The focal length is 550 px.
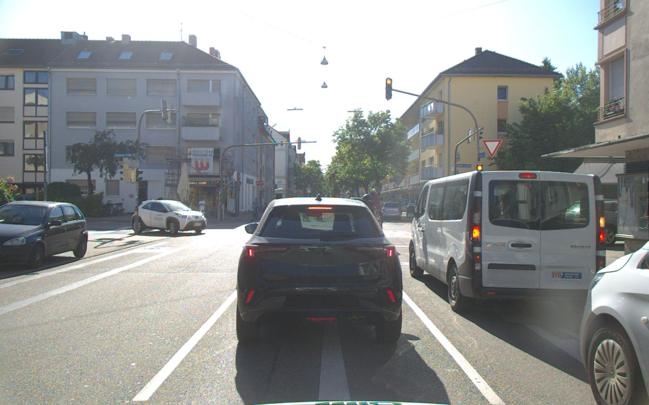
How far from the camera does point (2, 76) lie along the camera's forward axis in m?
47.6

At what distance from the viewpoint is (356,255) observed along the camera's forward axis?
5557 mm

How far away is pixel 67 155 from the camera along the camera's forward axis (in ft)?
156

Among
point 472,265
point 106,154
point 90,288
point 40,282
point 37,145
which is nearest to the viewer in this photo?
point 472,265

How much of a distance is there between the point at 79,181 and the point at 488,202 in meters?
47.2

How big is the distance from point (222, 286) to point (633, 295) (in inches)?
284

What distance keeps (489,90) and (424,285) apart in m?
41.2

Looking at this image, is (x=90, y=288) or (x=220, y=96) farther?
(x=220, y=96)

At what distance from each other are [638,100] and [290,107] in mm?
35717

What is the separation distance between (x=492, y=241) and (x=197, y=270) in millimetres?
7130

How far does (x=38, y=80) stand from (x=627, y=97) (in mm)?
47539

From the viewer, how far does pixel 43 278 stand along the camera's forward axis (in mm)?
10960

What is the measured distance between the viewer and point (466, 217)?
24.5ft

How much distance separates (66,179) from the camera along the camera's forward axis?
4746cm

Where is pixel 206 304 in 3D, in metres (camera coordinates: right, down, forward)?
(-1.83, 1.50, 8.11)

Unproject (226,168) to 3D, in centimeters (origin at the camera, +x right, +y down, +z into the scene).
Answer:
(-901, -258, 4769)

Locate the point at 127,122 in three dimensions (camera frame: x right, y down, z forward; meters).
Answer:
(-17.75, -6.40, 47.83)

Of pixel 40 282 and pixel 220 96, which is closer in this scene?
pixel 40 282

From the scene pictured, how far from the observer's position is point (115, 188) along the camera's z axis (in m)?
47.8

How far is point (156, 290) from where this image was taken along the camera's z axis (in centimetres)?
936

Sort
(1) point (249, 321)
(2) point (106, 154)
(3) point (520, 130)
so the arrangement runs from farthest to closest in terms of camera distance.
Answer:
(3) point (520, 130)
(2) point (106, 154)
(1) point (249, 321)

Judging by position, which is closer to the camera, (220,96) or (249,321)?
(249,321)

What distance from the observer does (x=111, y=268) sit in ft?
41.3
